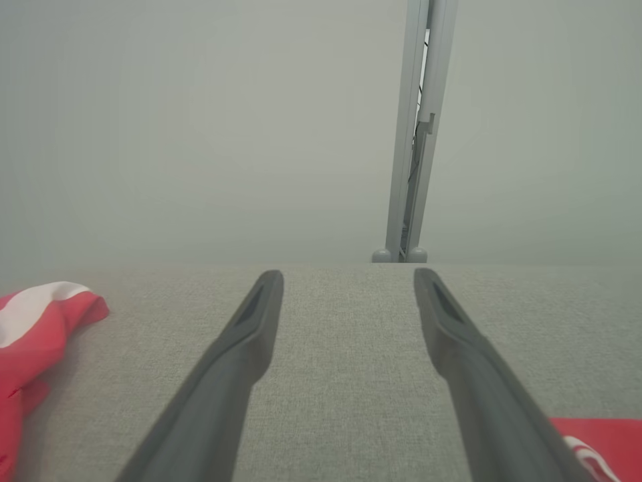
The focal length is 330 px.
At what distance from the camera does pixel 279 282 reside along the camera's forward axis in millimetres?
101

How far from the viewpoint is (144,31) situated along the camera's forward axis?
1.731 ft

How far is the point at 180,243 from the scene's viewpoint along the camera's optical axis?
69.2 centimetres

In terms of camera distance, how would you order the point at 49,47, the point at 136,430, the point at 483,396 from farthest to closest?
the point at 49,47, the point at 136,430, the point at 483,396

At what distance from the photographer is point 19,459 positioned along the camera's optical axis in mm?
180

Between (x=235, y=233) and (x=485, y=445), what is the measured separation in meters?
0.651

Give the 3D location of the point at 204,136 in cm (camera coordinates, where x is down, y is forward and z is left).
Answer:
(-17.8, 59.3, 19.7)

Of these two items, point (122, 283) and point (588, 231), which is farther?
point (588, 231)

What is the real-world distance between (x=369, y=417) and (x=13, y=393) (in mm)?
199

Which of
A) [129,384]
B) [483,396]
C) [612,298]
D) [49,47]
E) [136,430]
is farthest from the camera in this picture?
[49,47]

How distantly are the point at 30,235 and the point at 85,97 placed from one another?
0.331 meters

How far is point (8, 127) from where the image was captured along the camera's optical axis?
0.610m

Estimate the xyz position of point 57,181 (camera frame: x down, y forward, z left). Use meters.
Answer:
(-0.111, 0.650, 0.487)

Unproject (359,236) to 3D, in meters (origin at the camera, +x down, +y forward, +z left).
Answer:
(-0.008, 0.659, -0.079)

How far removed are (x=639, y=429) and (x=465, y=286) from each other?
184 mm

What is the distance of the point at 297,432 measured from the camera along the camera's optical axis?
0.610 feet

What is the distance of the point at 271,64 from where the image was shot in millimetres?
534

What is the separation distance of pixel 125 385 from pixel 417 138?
545mm

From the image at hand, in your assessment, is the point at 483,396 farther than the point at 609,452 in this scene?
No

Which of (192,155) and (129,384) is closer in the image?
(129,384)

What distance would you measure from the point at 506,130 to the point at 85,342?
2.124ft

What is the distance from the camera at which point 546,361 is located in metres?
0.222

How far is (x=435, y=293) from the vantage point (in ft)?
0.293
